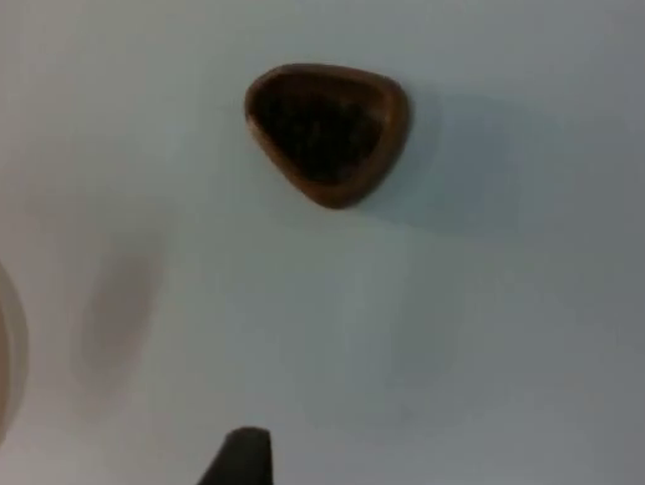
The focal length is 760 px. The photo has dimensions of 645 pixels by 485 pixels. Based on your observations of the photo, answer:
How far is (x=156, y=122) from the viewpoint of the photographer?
0.462 meters

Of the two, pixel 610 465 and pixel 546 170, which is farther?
pixel 546 170

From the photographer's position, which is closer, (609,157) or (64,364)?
(609,157)

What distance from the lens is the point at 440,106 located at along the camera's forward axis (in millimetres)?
414

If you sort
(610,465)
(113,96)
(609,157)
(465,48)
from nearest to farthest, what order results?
(610,465) < (609,157) < (465,48) < (113,96)

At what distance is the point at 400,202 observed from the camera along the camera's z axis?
40.5 cm

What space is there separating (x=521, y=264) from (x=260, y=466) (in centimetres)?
29.7

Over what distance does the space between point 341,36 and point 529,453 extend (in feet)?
0.817

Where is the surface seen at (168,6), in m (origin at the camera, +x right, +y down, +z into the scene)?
(-0.096, -0.147, 0.483)

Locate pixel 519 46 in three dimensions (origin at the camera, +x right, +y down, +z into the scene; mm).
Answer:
(104, -103, 412)

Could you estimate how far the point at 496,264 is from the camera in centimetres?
38.2

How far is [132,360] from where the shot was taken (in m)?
0.421

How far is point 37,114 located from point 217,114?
125 mm

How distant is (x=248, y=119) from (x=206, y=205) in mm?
58

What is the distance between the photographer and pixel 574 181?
0.384 metres

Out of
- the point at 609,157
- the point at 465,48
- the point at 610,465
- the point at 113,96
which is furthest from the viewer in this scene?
the point at 113,96

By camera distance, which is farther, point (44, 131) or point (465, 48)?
point (44, 131)

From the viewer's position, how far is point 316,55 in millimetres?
444

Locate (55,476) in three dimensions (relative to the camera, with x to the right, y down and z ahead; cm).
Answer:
(-14.8, 13.0, 41.5)

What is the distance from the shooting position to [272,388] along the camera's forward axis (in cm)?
39.5

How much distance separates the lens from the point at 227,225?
42.9cm

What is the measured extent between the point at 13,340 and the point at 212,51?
0.205 meters

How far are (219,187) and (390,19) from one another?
0.445 feet
